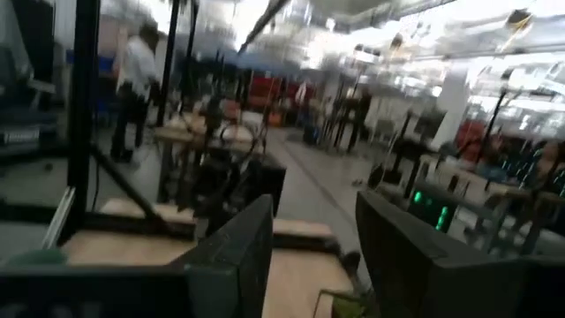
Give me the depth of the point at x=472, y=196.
approximately 3.14 m
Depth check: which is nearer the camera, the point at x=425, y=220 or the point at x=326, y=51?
the point at x=425, y=220
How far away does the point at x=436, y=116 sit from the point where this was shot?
approximately 3.80 m
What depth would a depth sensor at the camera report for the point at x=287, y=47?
approximately 5.44 m
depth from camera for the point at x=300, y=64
approximately 5.53 m
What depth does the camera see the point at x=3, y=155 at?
approximately 0.73 m
